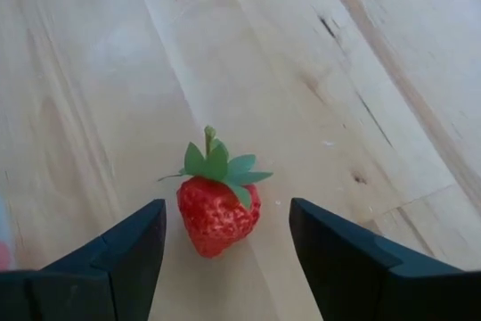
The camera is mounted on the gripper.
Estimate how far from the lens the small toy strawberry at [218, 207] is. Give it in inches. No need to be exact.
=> Approximately 4 in.
